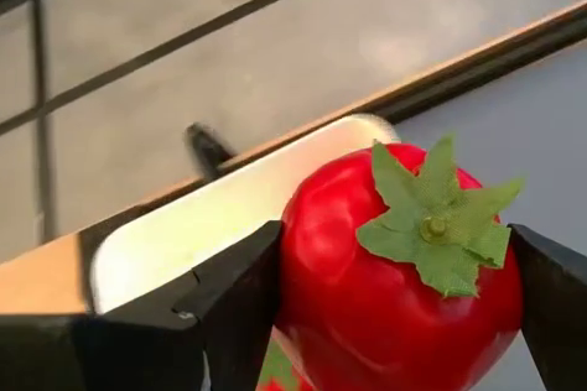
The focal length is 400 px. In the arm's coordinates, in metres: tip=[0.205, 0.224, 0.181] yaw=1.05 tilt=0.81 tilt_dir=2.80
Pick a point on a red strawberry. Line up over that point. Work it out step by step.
Red strawberry: at (377, 285)
Where the gripper would land: (392, 247)
Offset right in the picture ≈ -0.002 m
Offset up in the picture ≈ -0.015 m
Picture right, in the arm's axes = (cos(yaw), sin(yaw)) = (cos(1.05), sin(1.05)) = (0.498, 0.867)
Picture up, in the arm's axes = (-sin(yaw), cos(yaw)) = (-0.867, 0.498)
Move = offset right × picture right + offset up × picture up = -0.002 × (0.498, 0.867) + (-0.015) × (-0.867, 0.498) = (0.012, -0.009) m
New position = tip + move = (0.205, 0.224) + (0.012, -0.009) = (0.217, 0.215) m
Distance to move = √(0.012² + (-0.009)²) = 0.015 m
Already lined up (within 0.02 m)? 0.015 < 0.02, so yes
